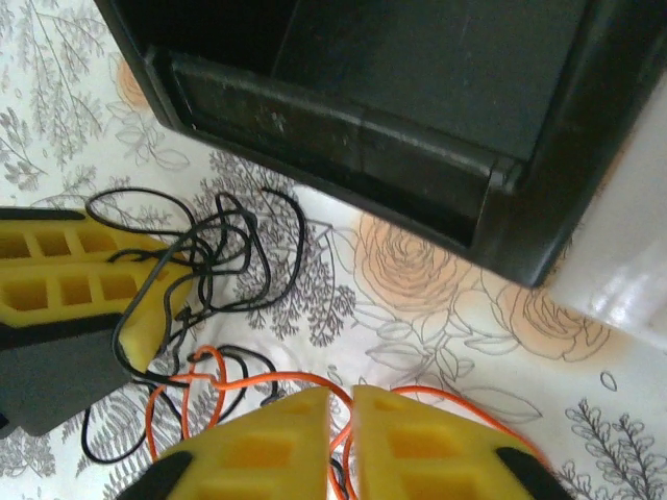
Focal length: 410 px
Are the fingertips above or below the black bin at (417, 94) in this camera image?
Below.

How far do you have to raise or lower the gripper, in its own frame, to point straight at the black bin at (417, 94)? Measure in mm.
Up by 63 mm.

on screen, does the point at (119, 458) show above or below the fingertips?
Below.

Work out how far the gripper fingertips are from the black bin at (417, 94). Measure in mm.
90 mm.

